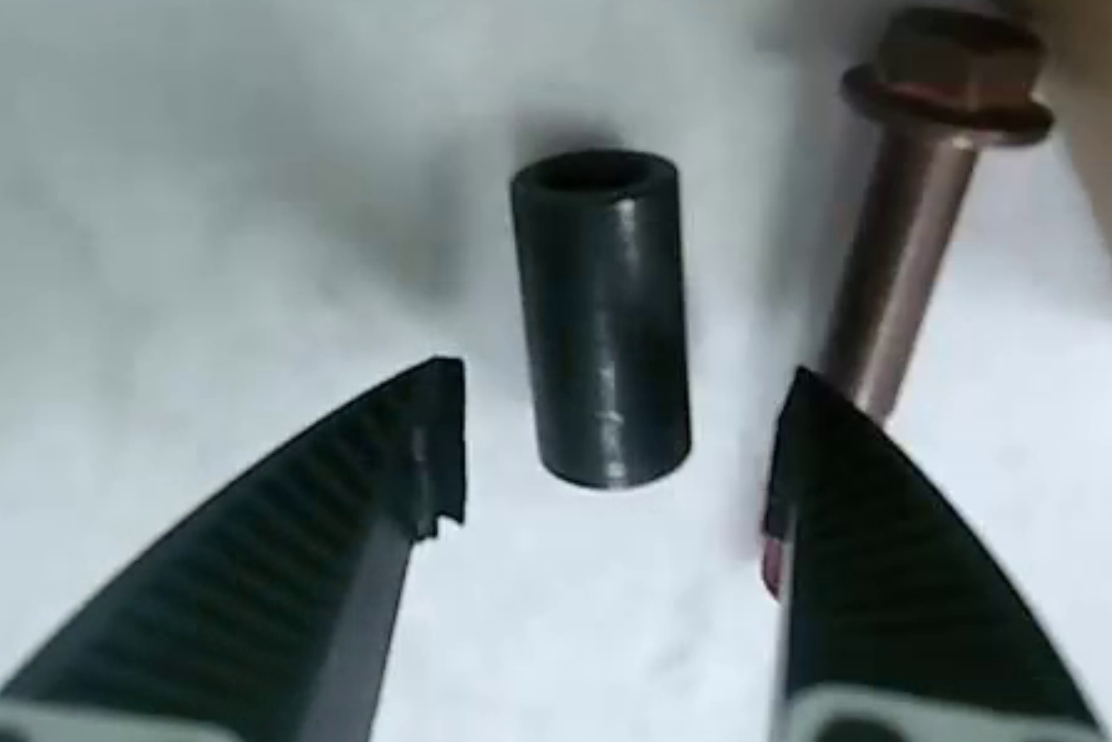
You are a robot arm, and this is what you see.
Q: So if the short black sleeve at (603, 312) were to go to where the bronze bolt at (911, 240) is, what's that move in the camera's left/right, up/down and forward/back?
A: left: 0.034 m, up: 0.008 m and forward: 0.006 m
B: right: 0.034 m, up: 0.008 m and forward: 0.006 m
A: B: right: 0.034 m, up: 0.008 m and forward: 0.006 m
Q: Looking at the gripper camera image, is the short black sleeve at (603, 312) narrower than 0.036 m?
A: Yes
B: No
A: A: Yes
